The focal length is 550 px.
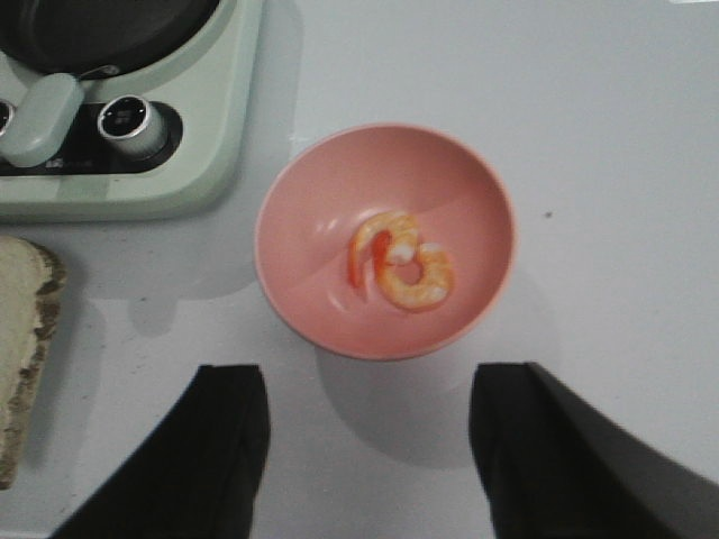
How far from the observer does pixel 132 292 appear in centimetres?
35.6

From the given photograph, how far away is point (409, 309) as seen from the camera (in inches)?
12.29

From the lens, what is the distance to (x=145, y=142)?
1.027 ft

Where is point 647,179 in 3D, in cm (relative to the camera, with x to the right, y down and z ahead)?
(17.4, -4.6, 33.4)

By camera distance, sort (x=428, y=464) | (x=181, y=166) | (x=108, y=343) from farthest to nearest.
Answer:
(x=108, y=343) → (x=181, y=166) → (x=428, y=464)

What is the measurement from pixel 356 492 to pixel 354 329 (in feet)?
0.274

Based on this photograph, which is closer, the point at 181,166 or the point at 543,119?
the point at 181,166

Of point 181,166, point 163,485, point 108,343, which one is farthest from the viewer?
point 108,343

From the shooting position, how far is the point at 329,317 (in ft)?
1.008

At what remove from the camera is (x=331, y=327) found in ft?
0.978

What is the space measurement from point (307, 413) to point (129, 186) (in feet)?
0.535

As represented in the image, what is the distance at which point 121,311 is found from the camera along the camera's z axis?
35.2 cm

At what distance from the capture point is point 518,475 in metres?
0.083

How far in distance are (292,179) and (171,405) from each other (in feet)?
0.487

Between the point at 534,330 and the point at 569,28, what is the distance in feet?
0.735

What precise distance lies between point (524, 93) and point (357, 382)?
0.221 meters

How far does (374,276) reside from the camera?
32.5 cm

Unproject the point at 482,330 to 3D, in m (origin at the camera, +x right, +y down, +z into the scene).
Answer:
(0.071, 0.042, 0.311)

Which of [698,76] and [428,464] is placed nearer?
[428,464]

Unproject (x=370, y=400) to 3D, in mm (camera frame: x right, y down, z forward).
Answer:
(8, 79, 305)

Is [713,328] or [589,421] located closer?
[589,421]

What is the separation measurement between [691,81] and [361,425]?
301 millimetres

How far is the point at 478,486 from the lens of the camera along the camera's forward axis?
27.9 centimetres
